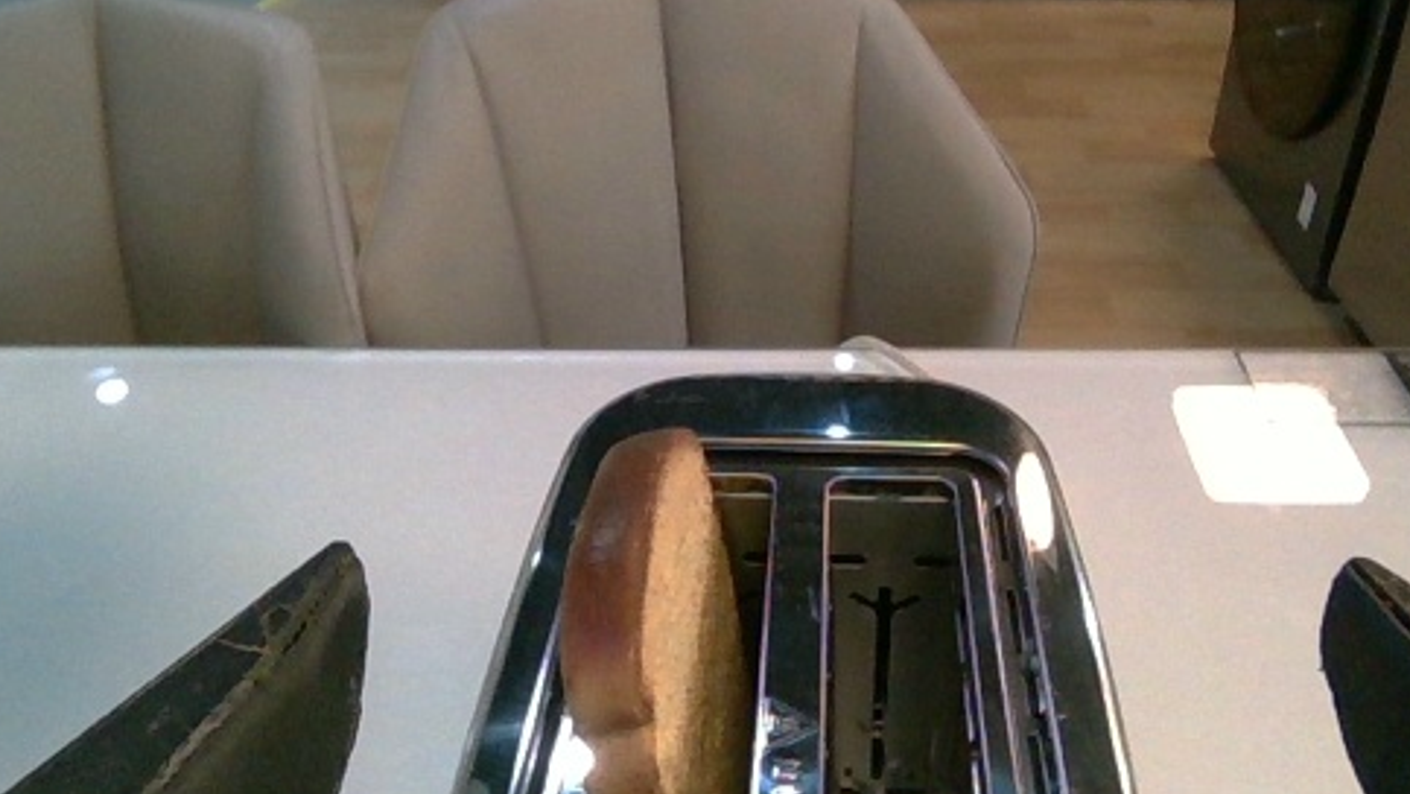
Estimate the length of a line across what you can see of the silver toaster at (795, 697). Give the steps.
Physical span ≈ 14.8 cm
Edge pixels: (483, 697), (1110, 697)
Span in the image = 1110 - 483 = 627 px
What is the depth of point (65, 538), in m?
0.607
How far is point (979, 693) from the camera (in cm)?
27.6
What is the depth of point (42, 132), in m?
0.846
